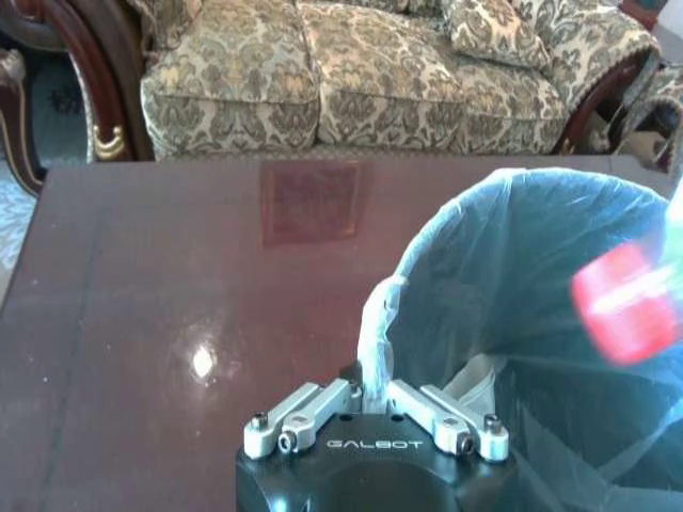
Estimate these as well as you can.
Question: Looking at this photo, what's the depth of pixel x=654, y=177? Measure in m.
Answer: 1.040 metres

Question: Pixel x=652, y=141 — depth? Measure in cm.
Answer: 155.1 centimetres

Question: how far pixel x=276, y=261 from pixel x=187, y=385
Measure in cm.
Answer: 21.9 centimetres

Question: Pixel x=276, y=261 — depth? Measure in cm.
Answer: 62.7 centimetres

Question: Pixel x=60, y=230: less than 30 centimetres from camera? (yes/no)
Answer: No

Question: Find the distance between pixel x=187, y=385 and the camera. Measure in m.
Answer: 0.475 metres

